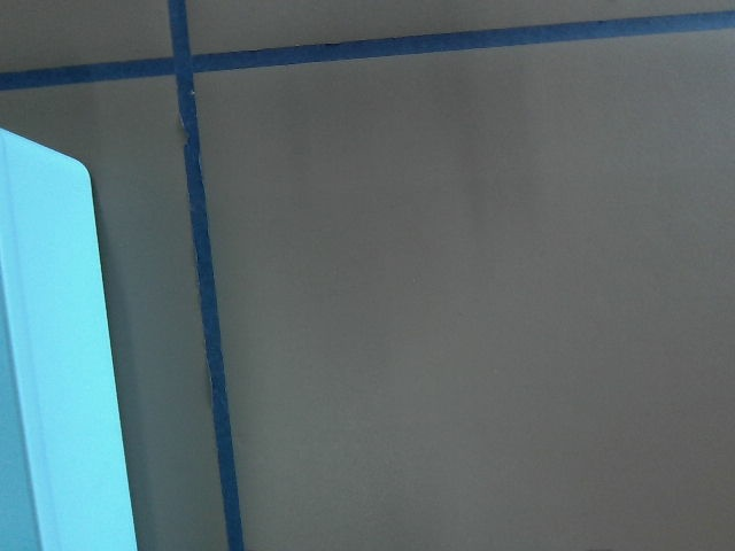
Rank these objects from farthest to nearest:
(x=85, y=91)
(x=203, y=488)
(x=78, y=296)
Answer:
(x=203, y=488) > (x=85, y=91) > (x=78, y=296)

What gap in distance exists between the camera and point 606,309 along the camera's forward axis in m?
0.332

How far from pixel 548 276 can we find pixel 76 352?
10.74 inches

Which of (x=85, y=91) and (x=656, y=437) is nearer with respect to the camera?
(x=85, y=91)

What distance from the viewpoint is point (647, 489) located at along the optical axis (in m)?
0.341

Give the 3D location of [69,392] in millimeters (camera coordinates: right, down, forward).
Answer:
(-151, 60, 267)

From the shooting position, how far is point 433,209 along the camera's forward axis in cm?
32.5

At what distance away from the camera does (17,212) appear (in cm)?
23.5

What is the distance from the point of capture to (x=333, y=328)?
0.330 metres

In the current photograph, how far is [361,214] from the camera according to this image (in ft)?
1.064

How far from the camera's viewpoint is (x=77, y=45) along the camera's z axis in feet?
1.028

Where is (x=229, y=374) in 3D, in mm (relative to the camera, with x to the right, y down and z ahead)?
(-87, 63, 332)

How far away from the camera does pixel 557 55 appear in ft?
1.043

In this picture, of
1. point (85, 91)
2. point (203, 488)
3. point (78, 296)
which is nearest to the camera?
point (78, 296)

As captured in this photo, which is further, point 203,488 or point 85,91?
point 203,488

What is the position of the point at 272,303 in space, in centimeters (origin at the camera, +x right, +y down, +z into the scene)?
(-5.9, 1.8, 32.8)

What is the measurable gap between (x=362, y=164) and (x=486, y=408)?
171mm

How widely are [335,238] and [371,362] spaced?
3.17 inches

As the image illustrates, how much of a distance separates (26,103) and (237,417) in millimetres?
227

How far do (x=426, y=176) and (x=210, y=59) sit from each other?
0.146 meters

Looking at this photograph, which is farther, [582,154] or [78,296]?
[582,154]

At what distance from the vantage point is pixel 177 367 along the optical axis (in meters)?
0.330

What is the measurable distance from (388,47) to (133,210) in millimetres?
182
